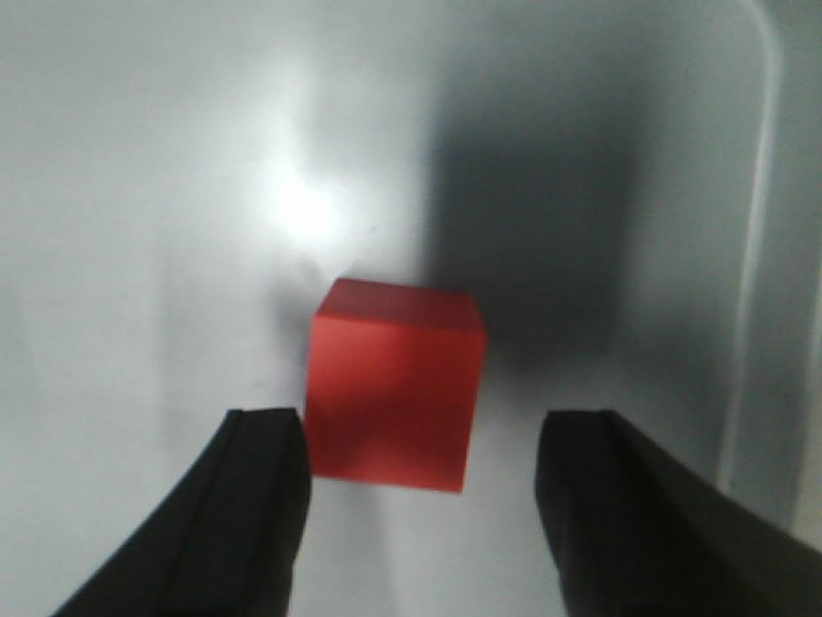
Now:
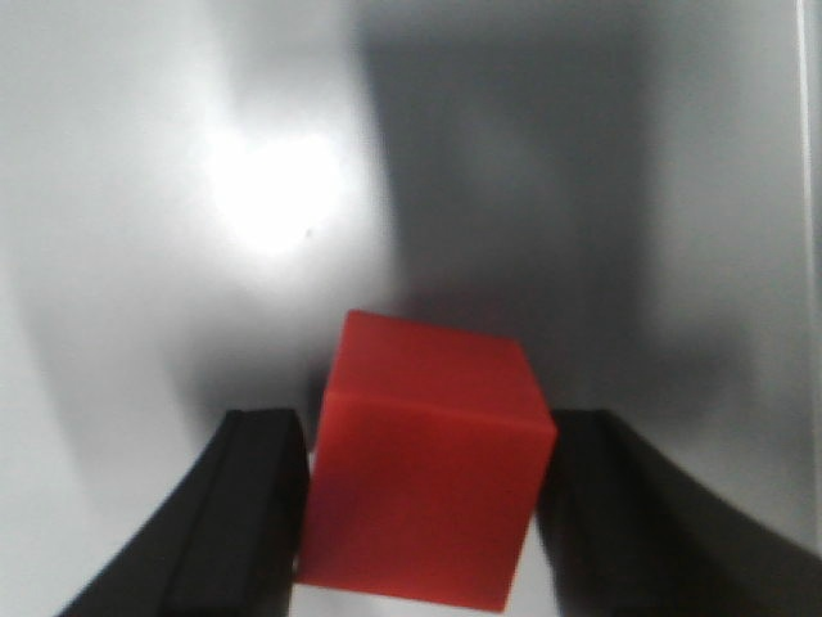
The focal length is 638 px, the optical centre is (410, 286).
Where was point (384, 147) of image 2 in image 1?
[437, 183]
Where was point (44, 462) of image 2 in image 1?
[103, 368]
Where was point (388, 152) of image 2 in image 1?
[439, 188]
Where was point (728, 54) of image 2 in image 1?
[701, 176]
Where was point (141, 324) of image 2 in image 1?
[216, 275]
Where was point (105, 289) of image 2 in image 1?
[197, 241]
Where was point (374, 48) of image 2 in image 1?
[448, 111]
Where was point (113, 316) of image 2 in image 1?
[196, 263]
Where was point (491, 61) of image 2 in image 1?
[530, 140]
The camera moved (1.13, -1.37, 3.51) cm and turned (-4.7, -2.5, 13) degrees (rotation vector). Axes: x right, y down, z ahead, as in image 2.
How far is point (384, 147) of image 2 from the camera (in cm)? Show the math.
Match in image 1: (437, 183)
Lens distortion: small
With the camera's turn undone = (437, 183) rotated by (4.7, 2.5, -13) degrees = (435, 122)
Shift in x = 435 - 384 = 51 px
Pixels from centre = 435 - 410 = 25 px
Depth = (focal length * move right - pixels from centre * move ahead) / shift = (638 * 1.13 - 25 * 3.51) / 51 = (720.94 - 87.75) / 51 = 633.19 / 51 = 12.4 cm
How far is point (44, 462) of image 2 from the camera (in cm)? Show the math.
Match in image 1: (103, 368)
Lens distortion: small
With the camera's turn undone = (103, 368) rotated by (4.7, 2.5, -13) degrees = (159, 376)
Shift in x = 159 - 44 = 115 px
Pixels from centre = 159 - 410 = -251 px
Depth = (focal length * move right - pixels from centre * move ahead) / shift = (638 * 1.13 - (-251) * 3.51) / 115 = (720.94 - (-881.01)) / 115 = 1601.95 / 115 = 13.9 cm
